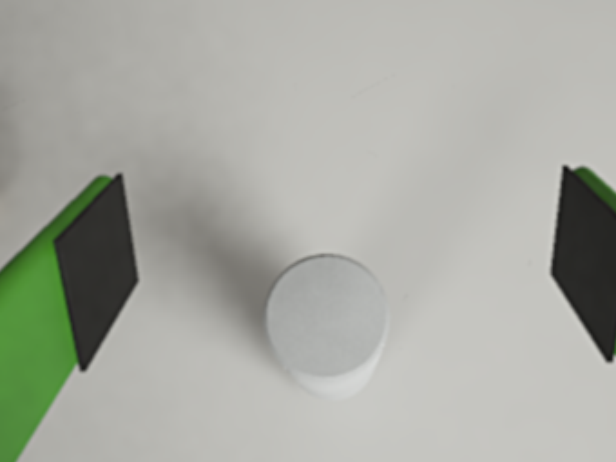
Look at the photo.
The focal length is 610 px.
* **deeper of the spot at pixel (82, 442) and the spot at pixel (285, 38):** The spot at pixel (285, 38).
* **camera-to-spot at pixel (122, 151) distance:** 11.7 in.
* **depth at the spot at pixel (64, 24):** 12.7 in.
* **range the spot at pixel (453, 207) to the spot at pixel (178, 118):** 5.6 in.
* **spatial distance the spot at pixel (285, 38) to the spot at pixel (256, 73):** 1.0 in.
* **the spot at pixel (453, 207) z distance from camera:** 11.0 in.
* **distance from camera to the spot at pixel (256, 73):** 12.1 in.
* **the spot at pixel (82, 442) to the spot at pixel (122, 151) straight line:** 5.1 in.
